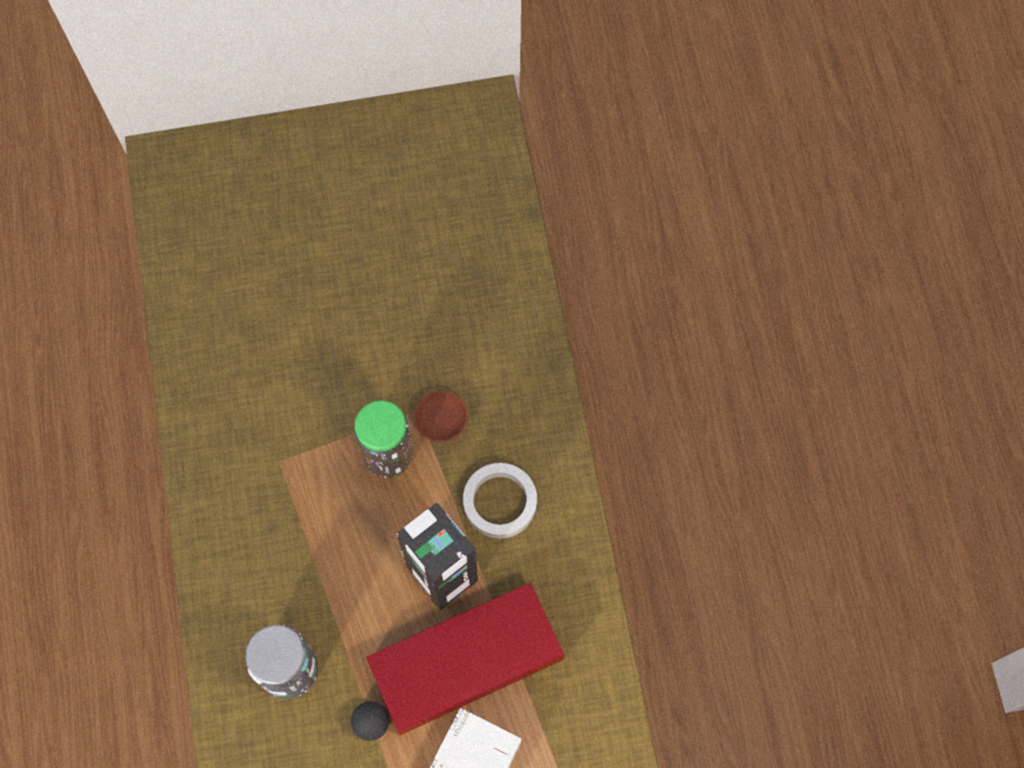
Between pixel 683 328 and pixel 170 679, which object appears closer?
pixel 170 679

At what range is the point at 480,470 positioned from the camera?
2.144m

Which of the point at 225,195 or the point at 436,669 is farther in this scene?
the point at 225,195

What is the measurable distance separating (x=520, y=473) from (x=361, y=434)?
246mm

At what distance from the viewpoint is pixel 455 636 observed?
2.040 meters

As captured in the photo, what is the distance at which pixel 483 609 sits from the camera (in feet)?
6.731

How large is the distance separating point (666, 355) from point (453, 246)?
1004 mm

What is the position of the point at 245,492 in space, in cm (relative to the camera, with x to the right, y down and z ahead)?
(-37.8, 15.4, 215.7)

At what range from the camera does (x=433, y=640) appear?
2.038 metres

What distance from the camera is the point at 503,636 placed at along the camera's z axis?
2040mm

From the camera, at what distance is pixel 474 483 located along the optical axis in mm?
2138

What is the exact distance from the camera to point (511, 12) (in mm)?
2212

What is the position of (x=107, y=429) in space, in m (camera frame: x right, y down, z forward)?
(-0.833, 0.094, 3.128)

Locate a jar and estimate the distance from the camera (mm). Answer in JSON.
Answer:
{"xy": [384, 439], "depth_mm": 2034}

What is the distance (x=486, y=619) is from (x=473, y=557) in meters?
0.129

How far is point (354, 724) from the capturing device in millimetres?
2011

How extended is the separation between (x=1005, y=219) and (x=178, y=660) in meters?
1.967

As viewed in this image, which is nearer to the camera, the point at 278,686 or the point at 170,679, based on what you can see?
the point at 278,686
